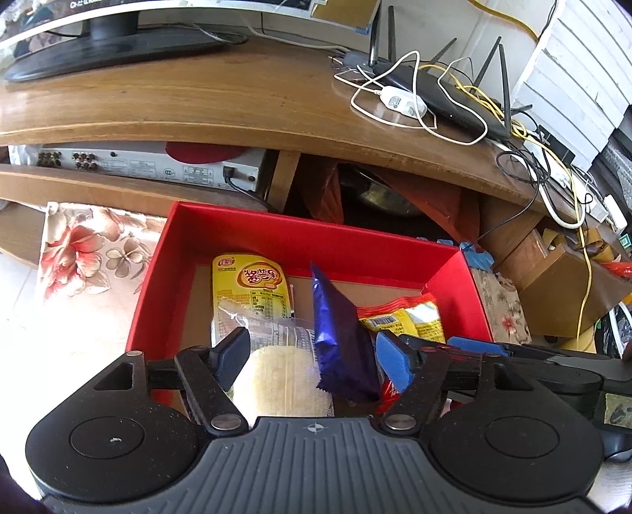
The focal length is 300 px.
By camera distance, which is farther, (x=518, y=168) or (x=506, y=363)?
(x=518, y=168)

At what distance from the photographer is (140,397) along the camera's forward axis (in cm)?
6.2

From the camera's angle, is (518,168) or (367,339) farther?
(518,168)

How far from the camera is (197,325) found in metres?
0.236

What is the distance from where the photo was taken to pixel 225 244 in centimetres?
26.2

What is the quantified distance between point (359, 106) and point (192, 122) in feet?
0.607

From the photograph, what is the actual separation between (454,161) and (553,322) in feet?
1.574

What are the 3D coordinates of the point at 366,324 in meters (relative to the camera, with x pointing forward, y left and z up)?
(0.227, -0.040, -0.045)

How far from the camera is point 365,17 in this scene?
0.294 metres

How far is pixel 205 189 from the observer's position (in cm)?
28.2

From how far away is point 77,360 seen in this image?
17.9cm

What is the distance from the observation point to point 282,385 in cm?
15.5

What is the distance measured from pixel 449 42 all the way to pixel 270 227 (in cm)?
56.3

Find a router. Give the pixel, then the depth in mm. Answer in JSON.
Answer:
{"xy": [442, 94], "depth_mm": 353}

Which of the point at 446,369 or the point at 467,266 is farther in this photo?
the point at 467,266

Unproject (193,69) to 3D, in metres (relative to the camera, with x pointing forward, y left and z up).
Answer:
(0.275, 0.147, 0.238)

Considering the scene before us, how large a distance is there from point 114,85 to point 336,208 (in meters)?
0.308

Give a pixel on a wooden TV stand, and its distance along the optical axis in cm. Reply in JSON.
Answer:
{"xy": [221, 94], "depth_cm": 23.8}

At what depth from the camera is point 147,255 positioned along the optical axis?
262 mm
